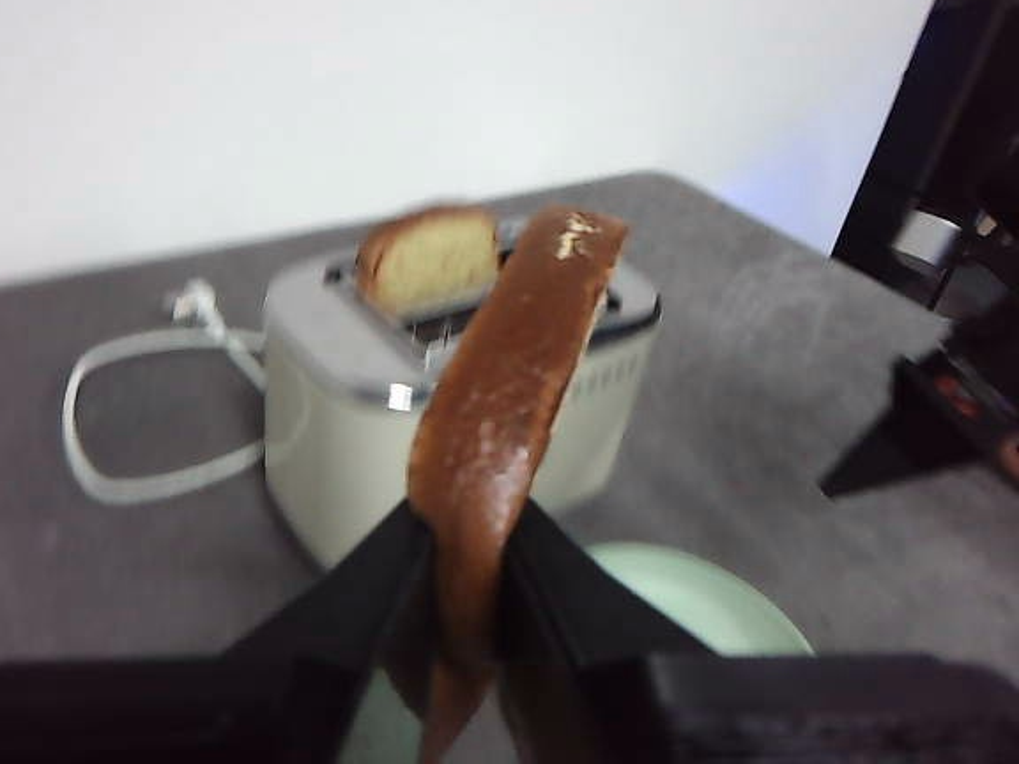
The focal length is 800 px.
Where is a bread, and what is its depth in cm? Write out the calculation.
Location: (482, 435)
Endpoints: (410, 456), (527, 491)
Size in the image = sqrt((527 - 410)^2 + (491 - 456)^2) = 122 px
Actual size ≈ 1.7 cm
Distance = focal length * actual size / size in the image = 800 * 1.7 / 122 = 11.1 cm
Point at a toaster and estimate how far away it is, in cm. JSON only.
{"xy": [352, 370], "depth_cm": 43.2}
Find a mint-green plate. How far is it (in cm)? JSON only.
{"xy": [697, 595], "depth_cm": 54.4}
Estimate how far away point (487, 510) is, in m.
0.102
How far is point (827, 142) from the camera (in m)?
1.522
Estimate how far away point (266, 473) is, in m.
0.568
